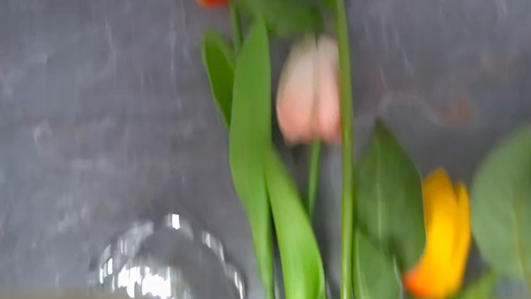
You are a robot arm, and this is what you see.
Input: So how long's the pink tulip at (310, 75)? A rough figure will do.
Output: Approximately 4 centimetres.
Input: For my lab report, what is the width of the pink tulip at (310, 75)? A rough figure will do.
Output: 3 centimetres
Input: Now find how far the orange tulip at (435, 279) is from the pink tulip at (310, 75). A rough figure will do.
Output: ~9 centimetres
